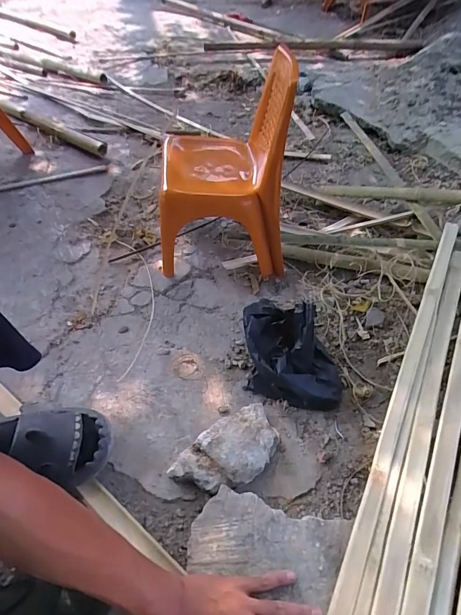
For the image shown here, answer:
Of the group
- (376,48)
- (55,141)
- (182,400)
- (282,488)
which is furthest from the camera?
(376,48)

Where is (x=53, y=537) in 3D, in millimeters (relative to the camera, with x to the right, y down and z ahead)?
(-157, 205, 333)

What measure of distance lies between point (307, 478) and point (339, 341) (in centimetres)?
29.1

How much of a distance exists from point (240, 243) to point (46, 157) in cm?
95.1

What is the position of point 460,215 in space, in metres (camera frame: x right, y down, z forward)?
(0.577, -0.230, 0.938)

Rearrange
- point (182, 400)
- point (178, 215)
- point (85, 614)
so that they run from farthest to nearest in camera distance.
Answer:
point (178, 215) → point (182, 400) → point (85, 614)

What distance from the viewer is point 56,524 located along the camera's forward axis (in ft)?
1.108

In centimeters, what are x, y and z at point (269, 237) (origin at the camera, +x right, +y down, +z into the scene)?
(9.6, -16.9, 90.8)

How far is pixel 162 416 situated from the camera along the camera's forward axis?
697mm

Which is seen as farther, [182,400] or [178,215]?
[178,215]

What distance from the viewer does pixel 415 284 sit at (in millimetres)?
855

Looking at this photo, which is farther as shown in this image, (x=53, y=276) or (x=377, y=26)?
(x=377, y=26)

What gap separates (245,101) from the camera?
1.659m

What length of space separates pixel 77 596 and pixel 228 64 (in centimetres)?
233.1

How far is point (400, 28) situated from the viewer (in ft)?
7.412

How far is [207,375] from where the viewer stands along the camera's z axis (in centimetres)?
75.7

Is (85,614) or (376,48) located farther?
(376,48)

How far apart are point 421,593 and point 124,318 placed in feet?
2.311

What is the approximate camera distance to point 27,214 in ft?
3.828

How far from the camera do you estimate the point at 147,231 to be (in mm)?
1095

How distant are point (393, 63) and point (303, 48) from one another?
0.489 m

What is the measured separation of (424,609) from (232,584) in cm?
23.7

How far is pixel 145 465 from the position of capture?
636mm
